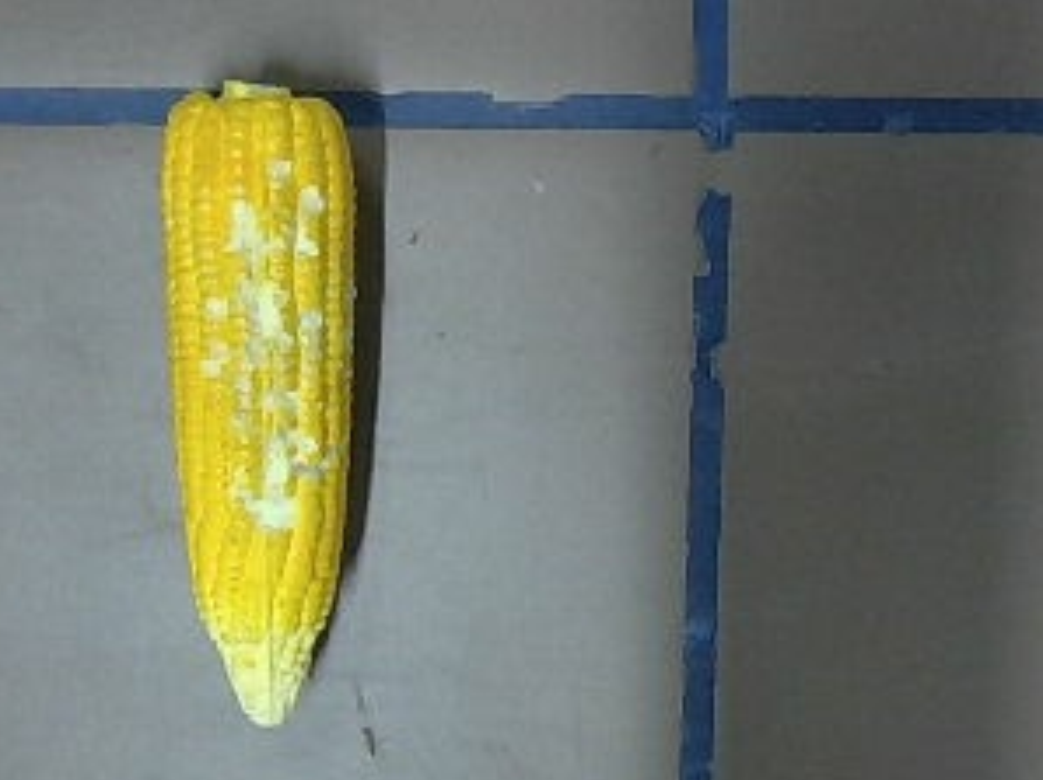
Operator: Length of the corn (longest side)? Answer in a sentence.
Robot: It comes to about 7.3 in.
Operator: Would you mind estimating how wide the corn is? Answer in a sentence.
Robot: It's about 1.9 in across.
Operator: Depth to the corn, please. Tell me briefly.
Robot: 16.6 in, roughly.
